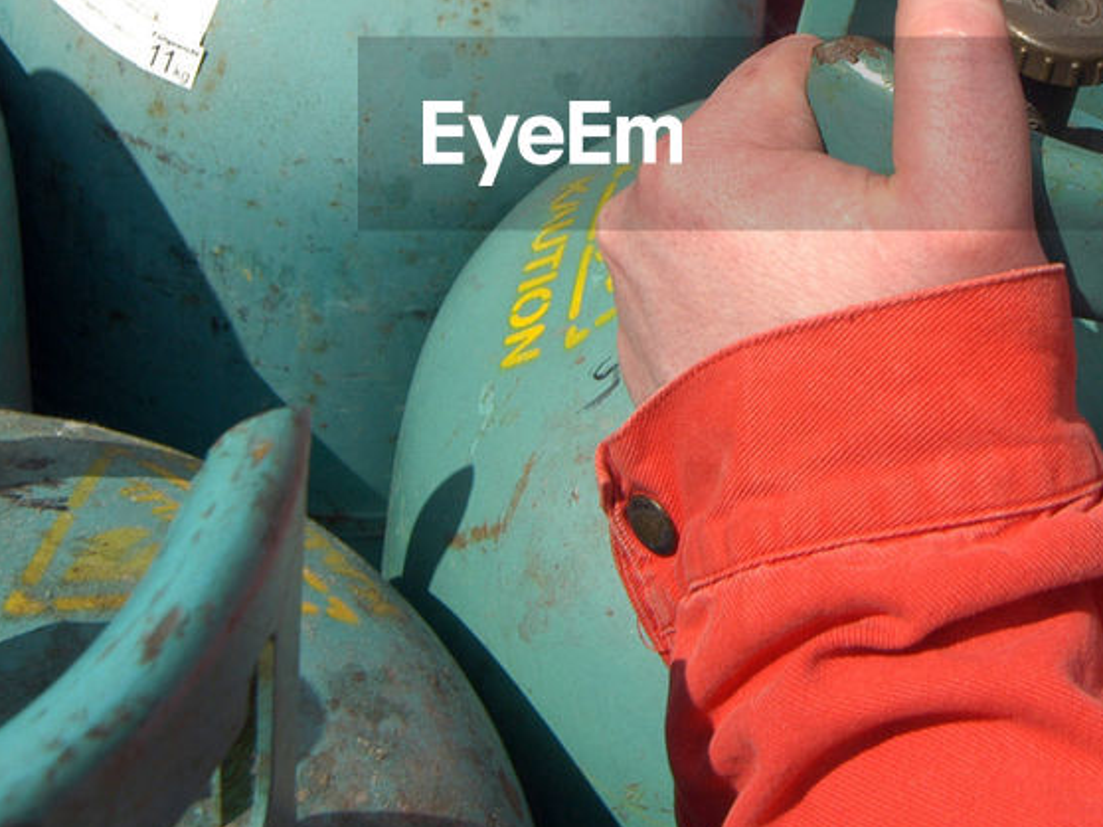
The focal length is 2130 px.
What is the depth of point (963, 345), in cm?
50.1
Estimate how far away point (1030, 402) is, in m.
0.50
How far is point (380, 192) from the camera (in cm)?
80.0
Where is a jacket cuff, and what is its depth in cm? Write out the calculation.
Location: (848, 438)
Edges: (607, 523), (1072, 361)
Span in the image = √((1072 − 607)² + (523 − 361)²) = 492 px
True span ≈ 11.6 cm
Distance from the camera = focal length × true span / span in the image = 2130 × 11.6 / 492 = 50.2 cm
